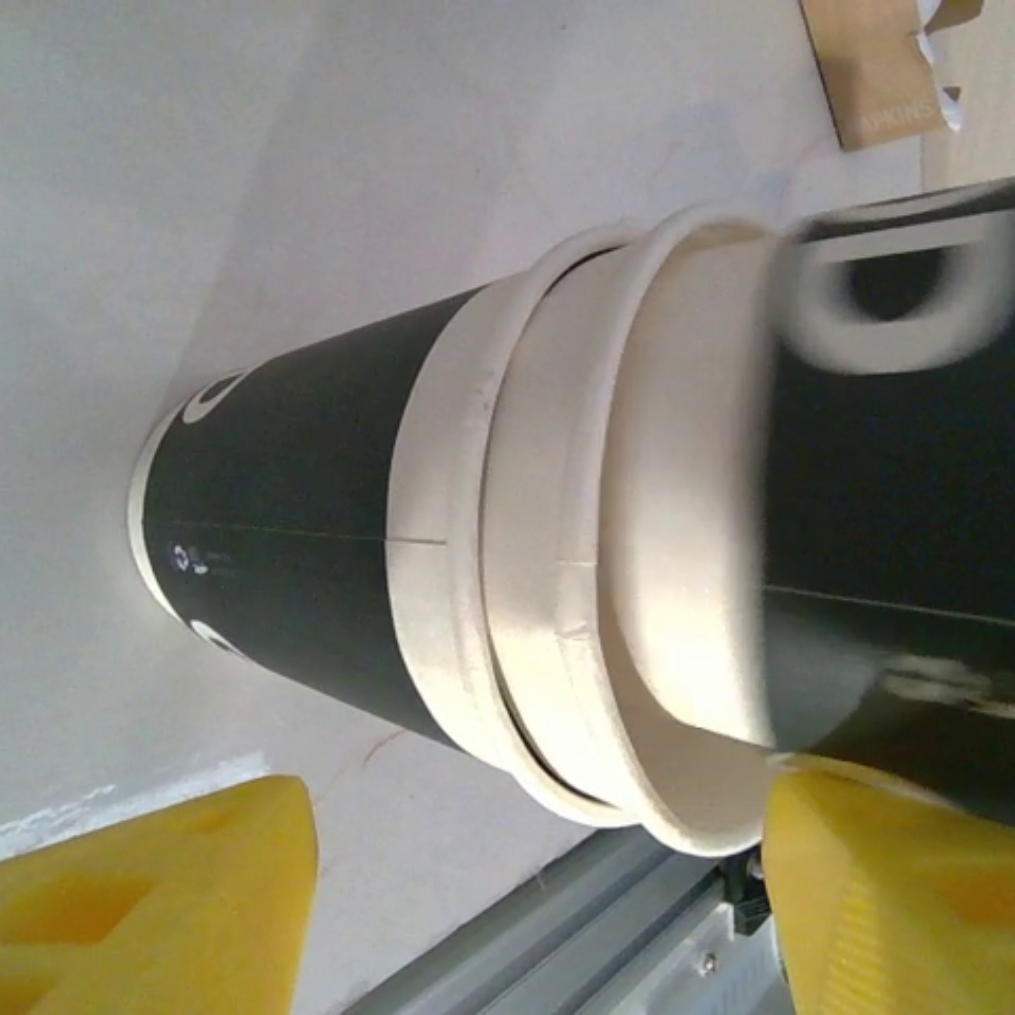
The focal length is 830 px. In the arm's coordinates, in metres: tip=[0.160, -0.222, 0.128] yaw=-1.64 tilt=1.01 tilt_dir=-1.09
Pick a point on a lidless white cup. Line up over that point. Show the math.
Lidless white cup: pixel (696, 783)
Spot straight below the gripper: (75, 693)
Error right in the image ≈ 0.019 m
Error up in the image ≈ 0.000 m
Image right, in the arm's axes = (cos(yaw), sin(yaw)) = (cos(-1.64), sin(-1.64)) = (-0.069, -0.998)
Image up, in the arm's axes = (-sin(yaw), cos(yaw)) = (0.998, -0.069)
Move = error right · image right + error up · image up = 0.019 · (-0.069, -0.998) + 0.000 · (0.998, -0.069) = (-0.001, -0.019) m
New position = tip + move = (0.160, -0.222) + (-0.001, -0.019) = (0.159, -0.241) m
Distance to move = √((-0.001)² + (-0.019)²) = 0.019 m
Already lined up (within 0.02 m)? 0.019 < 0.02, so yes
